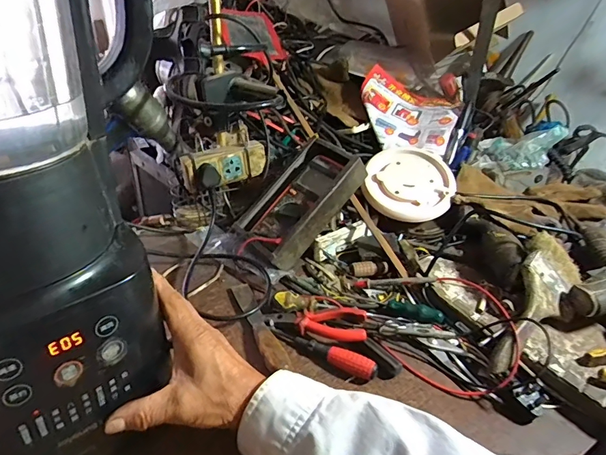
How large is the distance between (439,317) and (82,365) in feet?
1.345

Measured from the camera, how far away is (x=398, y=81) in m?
0.918

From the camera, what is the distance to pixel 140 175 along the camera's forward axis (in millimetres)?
1166

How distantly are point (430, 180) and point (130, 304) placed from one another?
544 mm

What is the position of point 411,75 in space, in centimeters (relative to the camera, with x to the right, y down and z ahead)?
(23.9, -33.3, 91.4)

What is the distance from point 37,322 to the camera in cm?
28.1

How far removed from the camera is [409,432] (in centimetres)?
33.0

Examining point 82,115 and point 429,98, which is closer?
point 82,115

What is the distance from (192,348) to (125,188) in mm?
1470

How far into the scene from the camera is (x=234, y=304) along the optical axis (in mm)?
559

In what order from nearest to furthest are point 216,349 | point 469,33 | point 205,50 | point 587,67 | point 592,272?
point 216,349 < point 205,50 < point 592,272 < point 469,33 < point 587,67

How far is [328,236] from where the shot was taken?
654 millimetres

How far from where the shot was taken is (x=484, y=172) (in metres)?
0.790

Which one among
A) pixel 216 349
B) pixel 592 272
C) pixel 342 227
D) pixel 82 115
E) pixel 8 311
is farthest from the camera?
pixel 342 227

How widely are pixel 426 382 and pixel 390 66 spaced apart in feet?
2.307

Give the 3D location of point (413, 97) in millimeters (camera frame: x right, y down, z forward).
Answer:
(239, -281, 903)

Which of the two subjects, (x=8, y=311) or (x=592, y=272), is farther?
(x=592, y=272)

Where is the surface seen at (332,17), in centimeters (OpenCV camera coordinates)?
(8.0, -57.8, 114.8)

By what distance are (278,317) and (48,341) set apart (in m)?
0.291

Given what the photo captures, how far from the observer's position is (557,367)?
467mm

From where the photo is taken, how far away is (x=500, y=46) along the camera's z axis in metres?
1.060

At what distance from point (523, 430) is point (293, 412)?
0.863 ft
